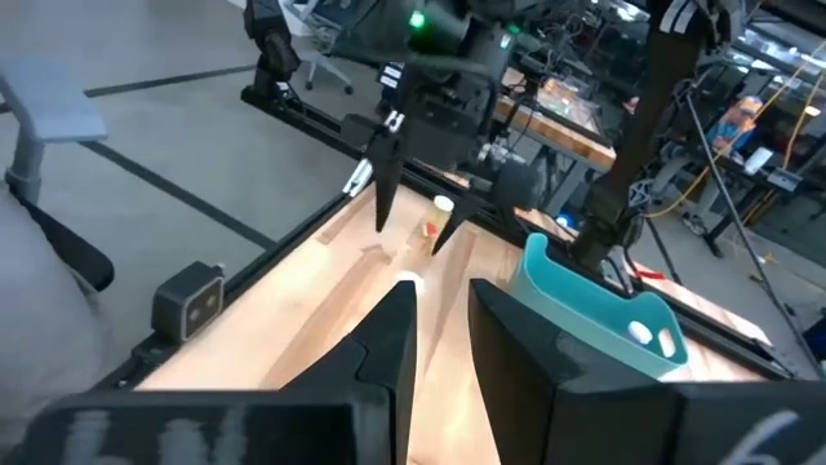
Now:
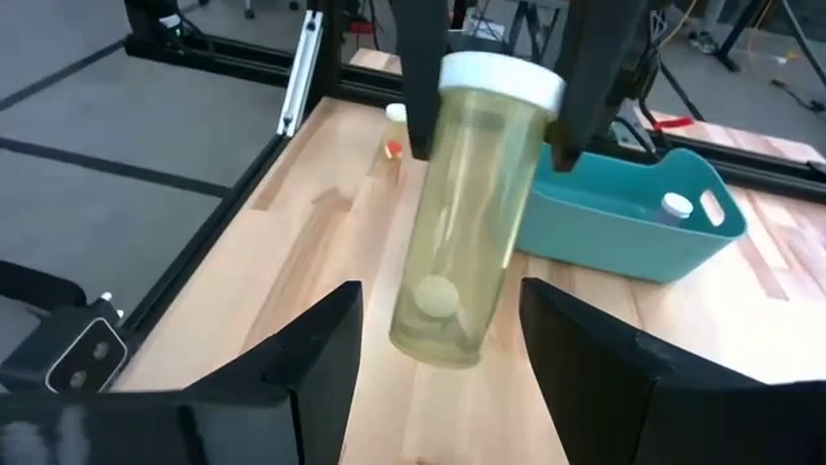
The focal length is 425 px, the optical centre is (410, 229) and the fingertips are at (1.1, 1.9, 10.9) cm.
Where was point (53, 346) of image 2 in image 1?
[192, 286]
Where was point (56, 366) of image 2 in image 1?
[192, 299]
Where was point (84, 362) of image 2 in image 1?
[201, 304]
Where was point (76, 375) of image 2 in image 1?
[195, 311]
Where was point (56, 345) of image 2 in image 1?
[193, 285]
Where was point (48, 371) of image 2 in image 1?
[187, 301]
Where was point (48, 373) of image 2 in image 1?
[186, 303]
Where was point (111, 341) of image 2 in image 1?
[217, 297]
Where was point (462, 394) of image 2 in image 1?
[449, 423]
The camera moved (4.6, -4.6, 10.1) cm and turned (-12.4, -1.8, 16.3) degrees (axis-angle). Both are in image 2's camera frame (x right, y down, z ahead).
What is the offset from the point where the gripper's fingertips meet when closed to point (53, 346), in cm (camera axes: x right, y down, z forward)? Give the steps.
Same point in image 1: (192, 286)
Lens distortion: small
With the camera's turn undone = (192, 286) rotated by (12.4, 1.8, -16.3) degrees = (224, 250)
Shift in x = 224 - 53 = 171 px
Pixels from centre = 224 - 410 = -186 px
Depth = (focal length * move right - pixels from centre * move ahead) / shift = (425 * 4.6 - (-186) * 10.1) / 171 = (1955 - (-1878.6)) / 171 = 3833.6 / 171 = 22.4 cm
Right of the camera: about -19.1 cm
Down from the camera: about 6.3 cm
Offset = (right, down, depth) - fingertips = (-19.1, 6.3, 22.4) - (1.1, 1.9, 10.9) = (-20.2, 4.4, 11.5) cm
Between the fingers? no
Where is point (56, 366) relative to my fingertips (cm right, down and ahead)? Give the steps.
Same point in image 1: (192, 299)
Lens distortion: small
With the camera's turn undone = (192, 299) rotated by (12.4, 1.8, -16.3) degrees = (228, 261)
Shift in x = 228 - 56 = 172 px
Pixels from centre = 228 - 410 = -182 px
Depth = (focal length * move right - pixels from centre * move ahead) / shift = (425 * 4.6 - (-182) * 10.1) / 172 = (1955 - (-1838.2)) / 172 = 3793.2 / 172 = 22.1 cm
Right of the camera: about -18.7 cm
Down from the camera: about 7.2 cm
Offset = (right, down, depth) - fingertips = (-18.7, 7.2, 22.1) - (1.1, 1.9, 10.9) = (-19.8, 5.3, 11.2) cm
Between the fingers? no
